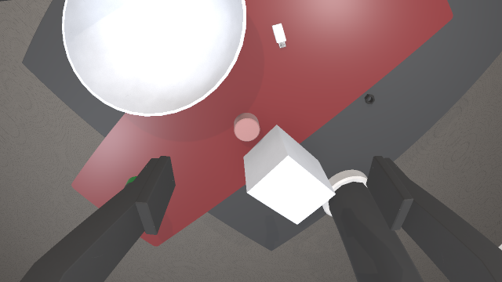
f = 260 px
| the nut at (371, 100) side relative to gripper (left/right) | Right |
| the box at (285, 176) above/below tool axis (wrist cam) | Down: 10 centimeters |
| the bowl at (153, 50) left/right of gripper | Left |
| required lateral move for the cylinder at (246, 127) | Left |
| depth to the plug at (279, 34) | 29 centimeters |
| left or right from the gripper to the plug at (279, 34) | Right |
